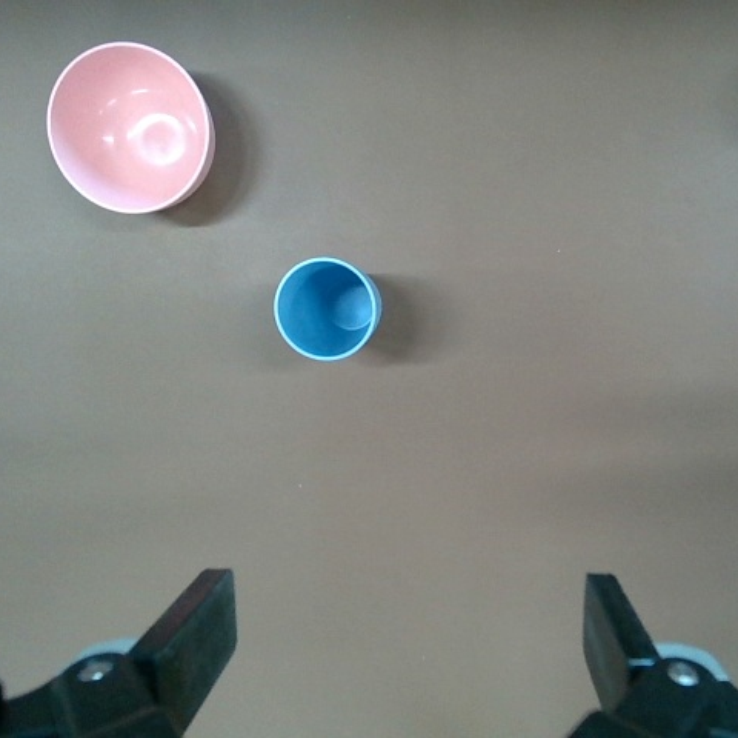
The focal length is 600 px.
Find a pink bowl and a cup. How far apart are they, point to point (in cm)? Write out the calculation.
Pink bowl: pixel (131, 131), depth ≈ 52.5 cm
Cup: pixel (325, 303), depth ≈ 55.0 cm
Difference across the image ≈ 22.6 cm
Depth difference = 55.0 - 52.5 = 2.5 cm
Total distance = √(difference across the image² + depth difference²) = √(22.6² + 2.5²) = 22.7 cm
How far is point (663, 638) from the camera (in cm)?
60.7
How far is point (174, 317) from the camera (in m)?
0.565
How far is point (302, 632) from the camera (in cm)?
61.3
